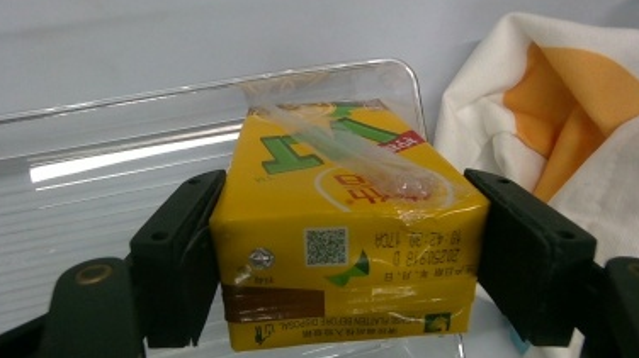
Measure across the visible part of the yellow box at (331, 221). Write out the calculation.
True size ~ 5.7 cm
Endpoints: (213, 232), (486, 209)
Size in the image = sqrt((486 - 213)**2 + (232 - 209)**2) = 274 px
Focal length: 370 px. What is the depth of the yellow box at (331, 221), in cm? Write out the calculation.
Distance = focal length * true size / size in the image = 370 * 5.7 / 274 = 7.7 cm
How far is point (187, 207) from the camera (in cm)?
7.7
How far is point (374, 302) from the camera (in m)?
0.08
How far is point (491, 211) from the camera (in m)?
0.08
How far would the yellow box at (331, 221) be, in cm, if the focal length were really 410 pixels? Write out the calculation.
Distance = focal length * true size / size in the image = 410 * 5.7 / 274 = 8.5 cm
